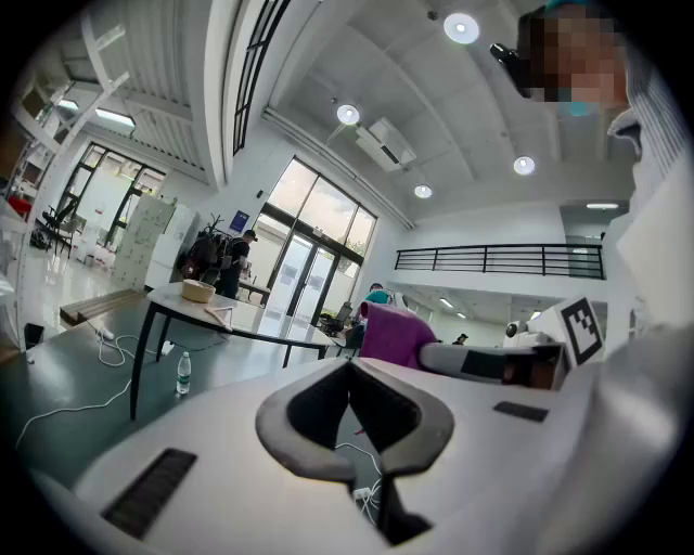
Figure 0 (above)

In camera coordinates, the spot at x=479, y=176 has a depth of 3.8 meters.
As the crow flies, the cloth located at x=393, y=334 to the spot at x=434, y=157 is 5.8 meters.
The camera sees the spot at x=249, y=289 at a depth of 2.9 meters.
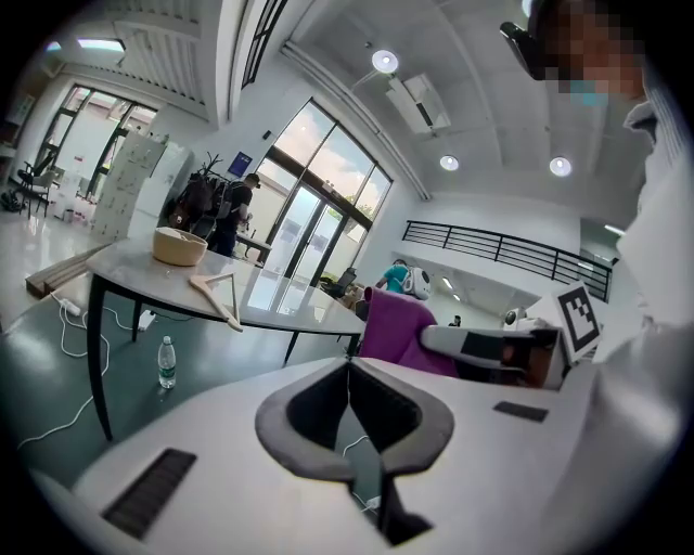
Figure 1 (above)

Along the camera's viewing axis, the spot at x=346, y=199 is 4.3 meters out.
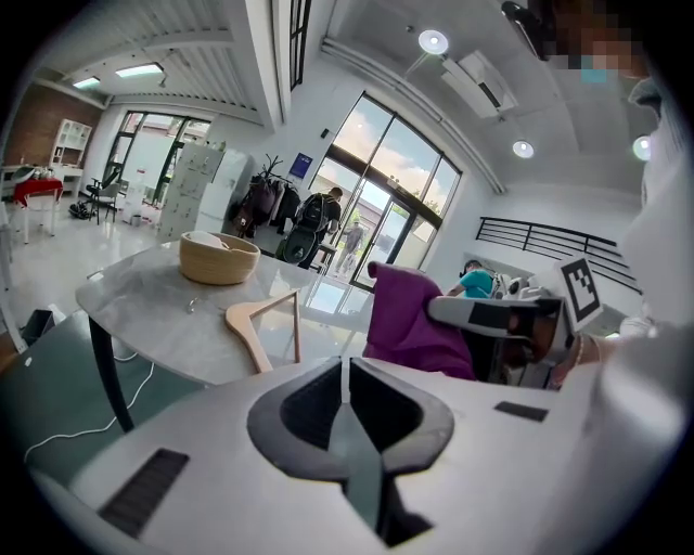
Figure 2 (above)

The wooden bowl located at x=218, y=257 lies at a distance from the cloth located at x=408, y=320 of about 0.4 meters.
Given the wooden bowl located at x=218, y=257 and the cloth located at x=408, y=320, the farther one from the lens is the wooden bowl.
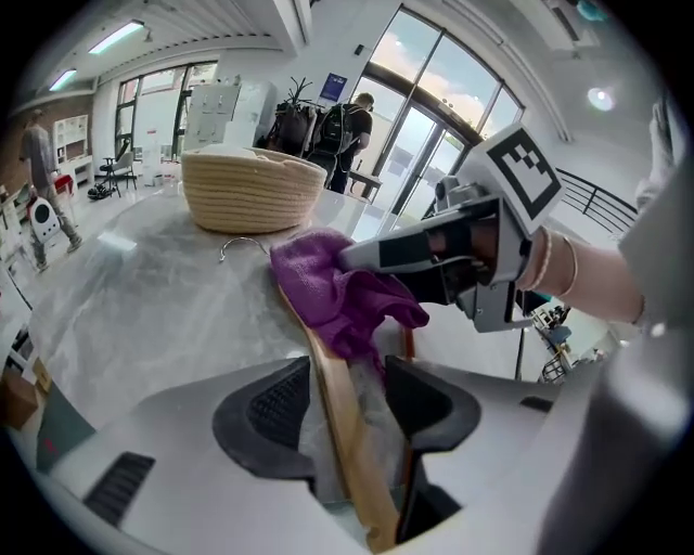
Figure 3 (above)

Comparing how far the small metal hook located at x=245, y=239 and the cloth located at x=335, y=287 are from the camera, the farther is the small metal hook.
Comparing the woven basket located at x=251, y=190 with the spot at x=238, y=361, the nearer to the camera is the spot at x=238, y=361.
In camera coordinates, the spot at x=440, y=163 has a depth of 2.7 meters.
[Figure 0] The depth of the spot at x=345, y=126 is 3.4 meters.
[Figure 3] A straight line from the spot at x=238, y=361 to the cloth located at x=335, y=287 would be 0.1 meters long.
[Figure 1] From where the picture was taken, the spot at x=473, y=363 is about 0.1 meters away.
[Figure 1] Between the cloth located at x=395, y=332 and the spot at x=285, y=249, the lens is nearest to the cloth located at x=395, y=332.
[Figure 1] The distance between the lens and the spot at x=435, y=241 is 4.7 meters.
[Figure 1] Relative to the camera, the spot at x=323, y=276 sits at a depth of 4.5 meters.
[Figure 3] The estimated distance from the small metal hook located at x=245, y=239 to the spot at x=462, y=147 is 4.3 meters.
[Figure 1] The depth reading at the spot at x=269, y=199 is 3.3 meters.
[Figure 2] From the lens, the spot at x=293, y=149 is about 2.6 meters away.
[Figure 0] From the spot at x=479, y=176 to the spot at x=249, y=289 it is 7.0 meters.
